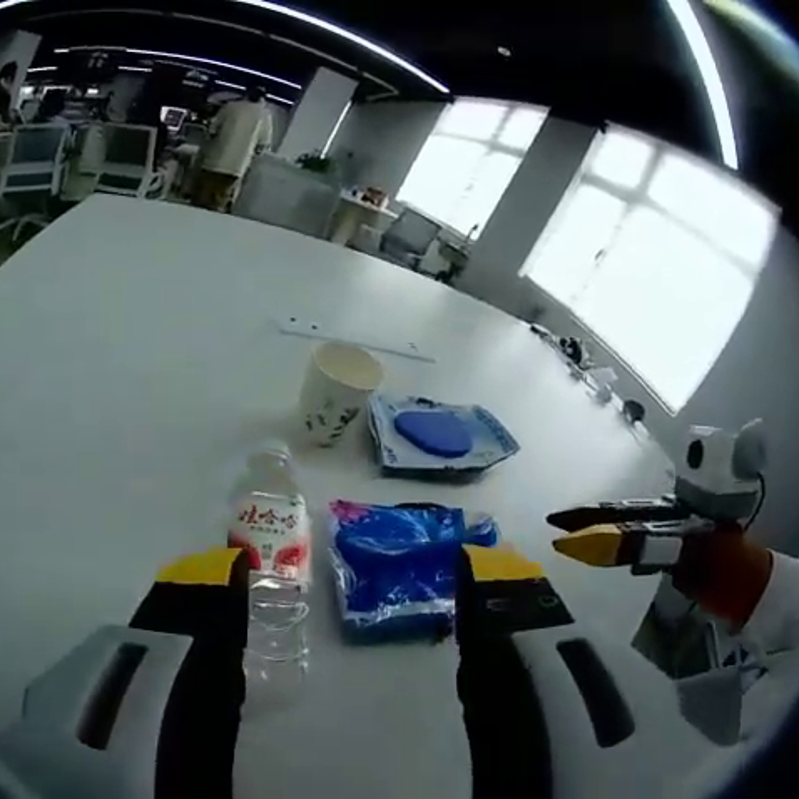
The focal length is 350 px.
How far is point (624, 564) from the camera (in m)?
0.16
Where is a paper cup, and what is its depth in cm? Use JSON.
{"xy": [335, 360], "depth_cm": 32.7}
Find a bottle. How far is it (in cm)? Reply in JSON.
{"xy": [268, 508], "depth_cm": 19.3}
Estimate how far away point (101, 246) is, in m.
0.44
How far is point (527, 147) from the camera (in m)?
2.50
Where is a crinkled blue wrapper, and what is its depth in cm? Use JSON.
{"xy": [395, 555], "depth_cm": 21.6}
